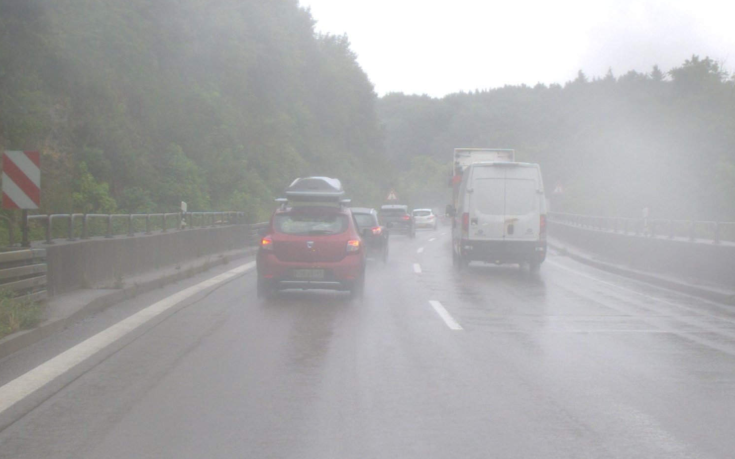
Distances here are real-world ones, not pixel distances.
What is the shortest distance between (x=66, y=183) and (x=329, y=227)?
209 inches

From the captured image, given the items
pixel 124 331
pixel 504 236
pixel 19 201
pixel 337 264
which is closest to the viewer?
pixel 124 331

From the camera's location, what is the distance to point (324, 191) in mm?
26068

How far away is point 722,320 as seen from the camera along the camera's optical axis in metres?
20.1

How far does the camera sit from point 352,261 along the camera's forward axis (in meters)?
25.9

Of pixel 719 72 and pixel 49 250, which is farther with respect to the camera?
pixel 719 72

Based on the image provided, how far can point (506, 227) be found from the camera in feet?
125

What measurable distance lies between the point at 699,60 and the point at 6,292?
27.8ft

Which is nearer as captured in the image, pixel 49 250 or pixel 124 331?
pixel 49 250

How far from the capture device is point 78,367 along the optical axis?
51.1ft

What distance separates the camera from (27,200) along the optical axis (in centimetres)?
2203

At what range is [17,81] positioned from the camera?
58.5ft

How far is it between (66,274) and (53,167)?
14.3 feet

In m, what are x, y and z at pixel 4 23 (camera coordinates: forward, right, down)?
(17.73, -3.81, -2.15)

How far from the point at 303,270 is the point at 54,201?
5012mm

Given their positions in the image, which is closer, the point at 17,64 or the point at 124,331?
the point at 17,64

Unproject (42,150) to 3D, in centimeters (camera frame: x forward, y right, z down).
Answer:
(2197, -422, -102)

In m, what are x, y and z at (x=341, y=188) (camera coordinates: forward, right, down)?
(26.09, -0.40, -0.62)

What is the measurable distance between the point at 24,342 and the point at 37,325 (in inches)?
9.4

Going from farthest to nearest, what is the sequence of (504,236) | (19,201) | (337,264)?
(504,236), (337,264), (19,201)

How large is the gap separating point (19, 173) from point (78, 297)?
4515 mm

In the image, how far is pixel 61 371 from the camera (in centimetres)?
1779

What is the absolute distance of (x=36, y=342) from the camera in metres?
17.9
